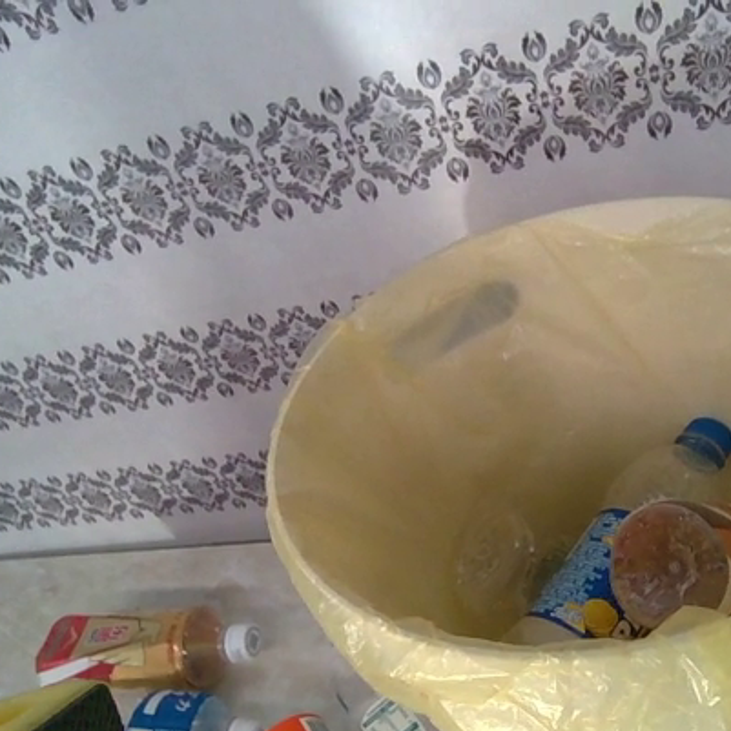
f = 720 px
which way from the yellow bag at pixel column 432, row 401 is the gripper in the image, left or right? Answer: right
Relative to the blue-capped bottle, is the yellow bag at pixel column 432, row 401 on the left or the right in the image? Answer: left
